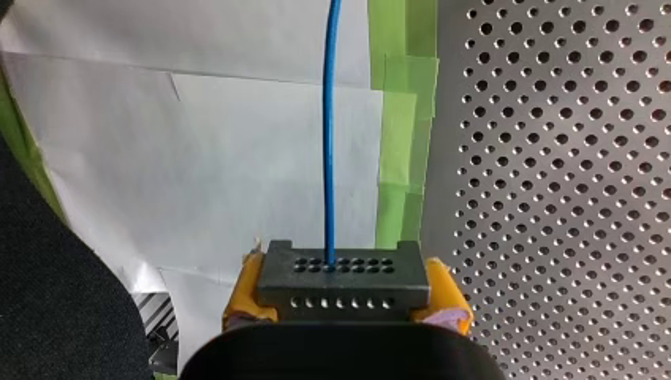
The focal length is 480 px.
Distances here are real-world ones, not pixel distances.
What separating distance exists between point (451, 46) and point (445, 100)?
1.58 inches

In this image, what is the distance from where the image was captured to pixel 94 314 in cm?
53.3

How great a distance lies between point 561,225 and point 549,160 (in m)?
0.059

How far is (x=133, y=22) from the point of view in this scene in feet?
1.384

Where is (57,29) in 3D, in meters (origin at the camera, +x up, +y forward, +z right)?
(0.163, 0.446, -0.261)

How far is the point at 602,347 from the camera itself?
1.451 ft

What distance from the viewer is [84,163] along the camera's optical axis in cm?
51.7

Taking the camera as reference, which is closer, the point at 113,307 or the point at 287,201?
the point at 287,201

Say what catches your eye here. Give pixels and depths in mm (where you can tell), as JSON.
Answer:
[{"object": "perforated counter", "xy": [570, 198], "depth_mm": 380}, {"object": "black connector", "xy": [337, 279]}]

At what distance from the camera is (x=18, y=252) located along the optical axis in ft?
1.578

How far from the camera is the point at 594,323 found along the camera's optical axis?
0.429 metres

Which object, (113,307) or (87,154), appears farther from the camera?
(113,307)

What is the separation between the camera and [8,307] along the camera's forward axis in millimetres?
453

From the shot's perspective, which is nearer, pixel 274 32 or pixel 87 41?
pixel 274 32

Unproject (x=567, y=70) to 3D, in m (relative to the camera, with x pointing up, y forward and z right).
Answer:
(0.093, 0.336, 0.161)

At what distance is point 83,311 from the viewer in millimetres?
522

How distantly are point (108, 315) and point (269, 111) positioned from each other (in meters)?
0.319

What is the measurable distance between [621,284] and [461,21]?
256mm
